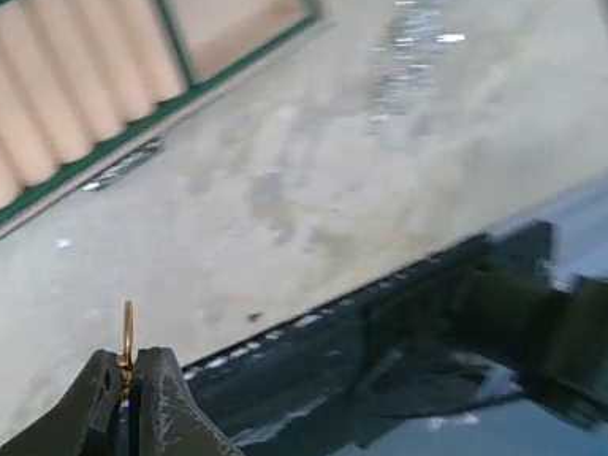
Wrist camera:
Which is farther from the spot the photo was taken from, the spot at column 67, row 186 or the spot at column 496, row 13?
The spot at column 496, row 13.

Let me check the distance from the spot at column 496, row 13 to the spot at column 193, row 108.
28.0 cm.

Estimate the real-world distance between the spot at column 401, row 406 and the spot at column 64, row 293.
28.8 cm.

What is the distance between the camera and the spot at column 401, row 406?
51.7 cm.

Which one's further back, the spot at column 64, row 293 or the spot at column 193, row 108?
The spot at column 64, row 293.

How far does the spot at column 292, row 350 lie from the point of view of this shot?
43.5 cm.

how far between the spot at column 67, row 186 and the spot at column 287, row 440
26.8 cm.

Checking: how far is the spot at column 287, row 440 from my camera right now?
44.9 cm.

